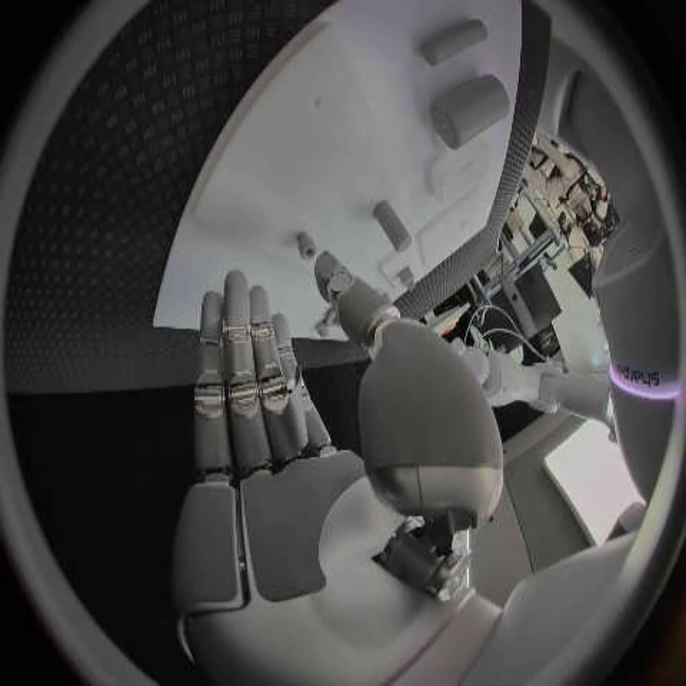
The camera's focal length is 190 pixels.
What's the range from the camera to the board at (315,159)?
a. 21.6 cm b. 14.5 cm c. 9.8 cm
c
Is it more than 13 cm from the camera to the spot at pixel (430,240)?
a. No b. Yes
b
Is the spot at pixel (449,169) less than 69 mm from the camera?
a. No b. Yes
a
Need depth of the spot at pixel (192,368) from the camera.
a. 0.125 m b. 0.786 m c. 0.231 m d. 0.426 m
c
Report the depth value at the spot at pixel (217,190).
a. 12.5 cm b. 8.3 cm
b
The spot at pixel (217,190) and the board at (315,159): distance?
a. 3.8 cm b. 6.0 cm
b
